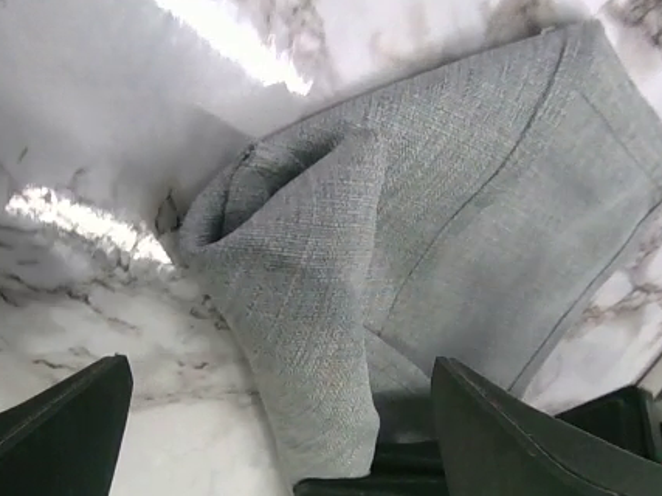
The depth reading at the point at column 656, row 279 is 417 mm.
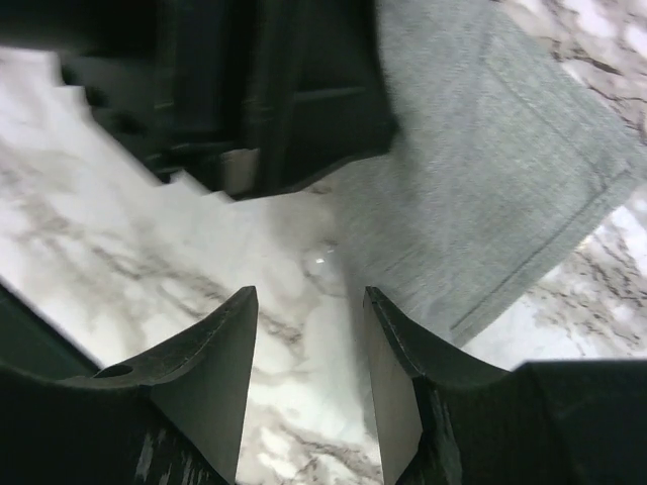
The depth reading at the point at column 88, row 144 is 201 mm.
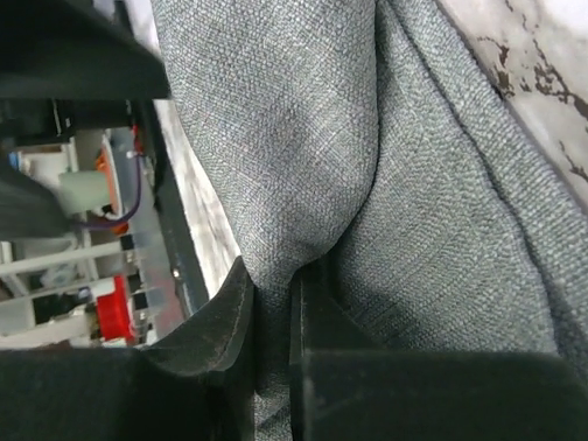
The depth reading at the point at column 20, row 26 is 149 mm.
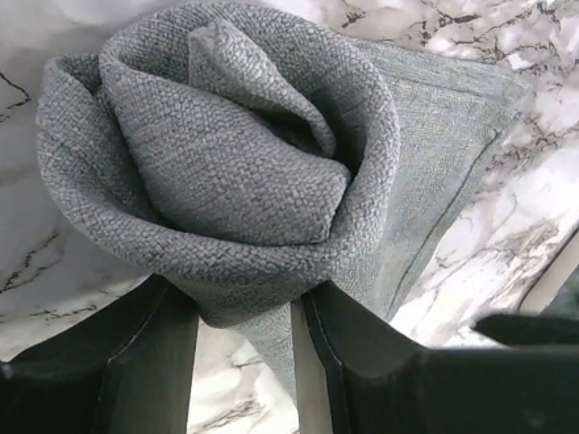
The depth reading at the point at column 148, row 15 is 99 mm.
